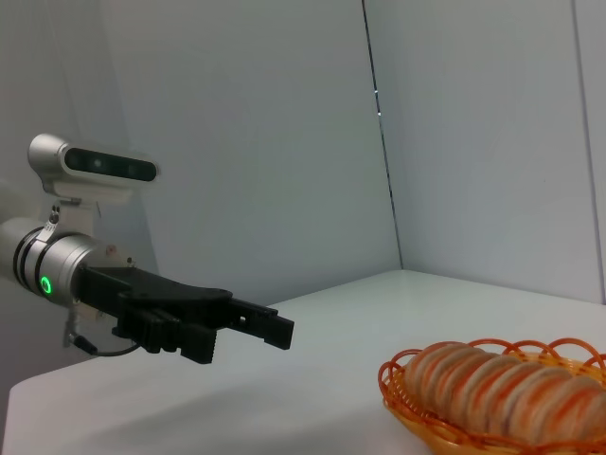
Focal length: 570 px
1. From the camera's point of view, is the basket at column 429, row 428 more than 10 inches away?
a. Yes
b. No
a. Yes
2. What's the distance to the green light at column 44, row 282 from the camera position?
a. 17.0 inches
b. 10.4 inches
c. 6.4 inches
d. 3.9 inches
a. 17.0 inches
3. Which has the larger depth value, pixel column 44, row 346 or pixel column 165, row 417?
a. pixel column 44, row 346
b. pixel column 165, row 417
a. pixel column 44, row 346
4. Estimate the true distance between pixel column 405, row 261 and the basket at column 429, row 428.
a. 23.8 inches
b. 38.6 inches
a. 23.8 inches
